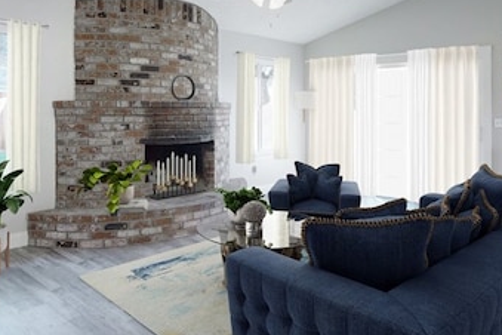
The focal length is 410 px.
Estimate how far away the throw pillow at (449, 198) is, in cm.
241.8
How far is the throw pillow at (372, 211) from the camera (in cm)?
204.2
